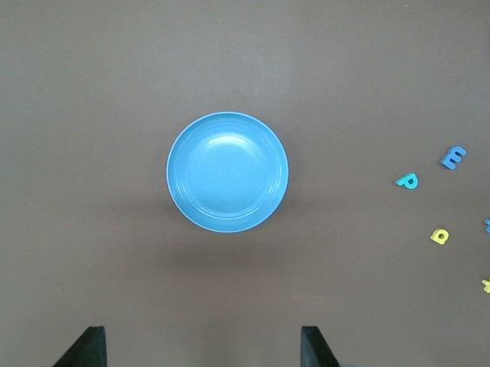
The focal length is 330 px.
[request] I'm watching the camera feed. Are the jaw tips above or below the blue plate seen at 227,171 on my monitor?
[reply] below
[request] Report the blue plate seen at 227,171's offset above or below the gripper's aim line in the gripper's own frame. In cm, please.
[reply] 9.0 centimeters up
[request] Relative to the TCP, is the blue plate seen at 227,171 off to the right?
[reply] yes
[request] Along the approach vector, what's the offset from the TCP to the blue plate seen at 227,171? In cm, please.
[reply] 40.0 centimeters
